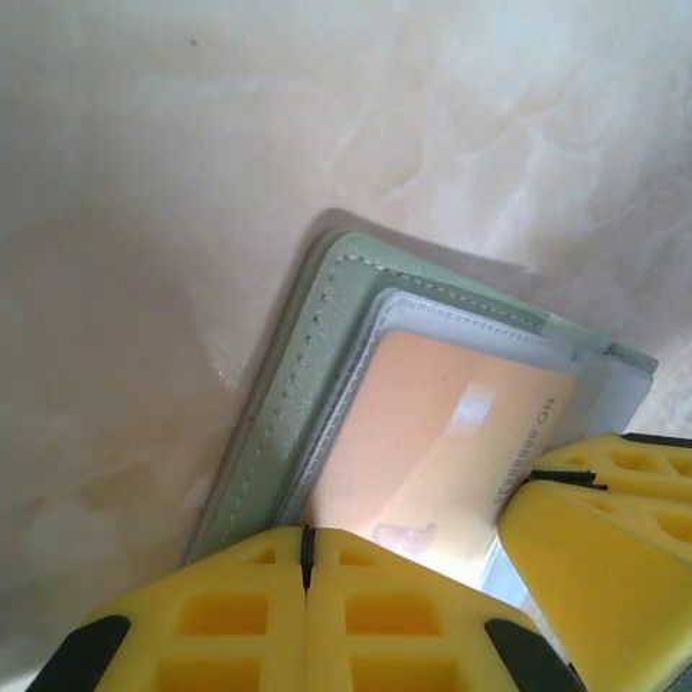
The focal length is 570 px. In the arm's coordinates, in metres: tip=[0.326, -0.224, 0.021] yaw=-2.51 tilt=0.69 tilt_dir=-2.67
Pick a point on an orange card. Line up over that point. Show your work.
Orange card: at (443, 433)
Where the gripper would land: (275, 525)
Error right in the image: about 0.027 m
Error up in the image: about 0.015 m
Image right, in the arm's axes = (cos(yaw), sin(yaw)) = (cos(-2.51), sin(-2.51)) = (-0.807, -0.590)
Image up, in the arm's axes = (-sin(yaw), cos(yaw)) = (0.590, -0.807)
Move = error right * image right + error up * image up = 0.027 * (-0.807, -0.590) + 0.015 * (0.590, -0.807) = (-0.013, -0.028) m
Target = tip + move = (0.326, -0.224) + (-0.013, -0.028) = (0.313, -0.252) m
Distance to move = sqrt((-0.013)^2 + (-0.028)^2) = 0.031 m
Lined up already (within 0.02 m)? 0.031 >= 0.02, so no
